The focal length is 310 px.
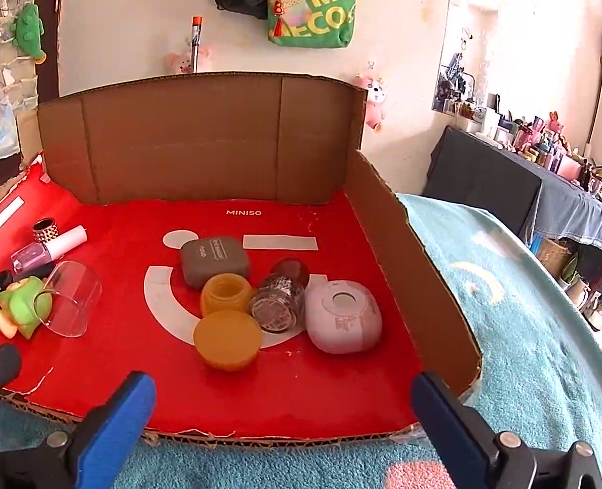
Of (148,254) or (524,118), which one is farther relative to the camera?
(524,118)

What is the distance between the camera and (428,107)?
129.4cm

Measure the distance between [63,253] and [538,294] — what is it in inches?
18.60

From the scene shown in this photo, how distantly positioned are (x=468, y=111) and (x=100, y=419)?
5.342ft

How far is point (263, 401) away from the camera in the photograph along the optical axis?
144 mm

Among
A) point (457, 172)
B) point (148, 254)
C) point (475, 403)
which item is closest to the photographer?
point (475, 403)

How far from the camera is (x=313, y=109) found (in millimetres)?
282

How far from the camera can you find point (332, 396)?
0.15 m

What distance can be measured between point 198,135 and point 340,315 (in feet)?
0.75

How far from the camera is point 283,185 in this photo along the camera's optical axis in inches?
12.68

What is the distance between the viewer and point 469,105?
4.105 feet

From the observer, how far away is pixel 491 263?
0.30 metres

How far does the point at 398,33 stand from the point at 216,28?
2.480 feet

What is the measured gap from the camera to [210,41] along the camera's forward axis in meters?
1.04

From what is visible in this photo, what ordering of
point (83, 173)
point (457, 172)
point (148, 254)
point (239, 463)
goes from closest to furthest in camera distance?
point (239, 463), point (148, 254), point (83, 173), point (457, 172)

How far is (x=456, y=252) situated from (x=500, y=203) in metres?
0.88

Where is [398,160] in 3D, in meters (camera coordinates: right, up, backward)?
(0.476, 0.417, -1.430)

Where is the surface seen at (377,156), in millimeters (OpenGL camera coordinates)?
(365, 423, -1408)

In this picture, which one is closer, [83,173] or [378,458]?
[378,458]

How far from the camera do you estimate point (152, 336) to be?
0.550ft

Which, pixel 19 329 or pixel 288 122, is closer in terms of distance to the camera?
pixel 19 329

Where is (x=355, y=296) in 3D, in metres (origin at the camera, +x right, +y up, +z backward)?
(0.033, -0.031, -0.183)

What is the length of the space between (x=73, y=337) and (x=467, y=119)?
1.59m
